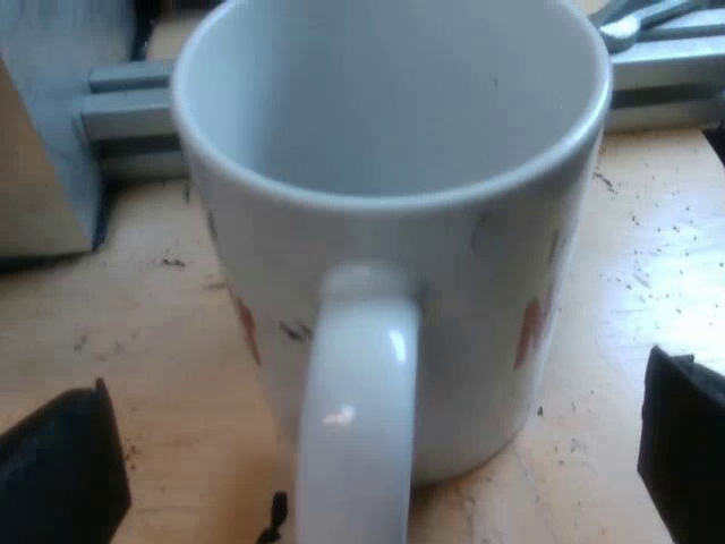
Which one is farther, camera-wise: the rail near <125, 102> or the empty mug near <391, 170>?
the rail

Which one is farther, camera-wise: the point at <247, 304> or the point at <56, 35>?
the point at <56, 35>

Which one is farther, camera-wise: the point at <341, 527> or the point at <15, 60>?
the point at <15, 60>

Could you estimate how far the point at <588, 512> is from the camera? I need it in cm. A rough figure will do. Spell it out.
seventeen centimetres

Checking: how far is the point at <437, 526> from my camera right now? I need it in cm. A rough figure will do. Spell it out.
seventeen centimetres

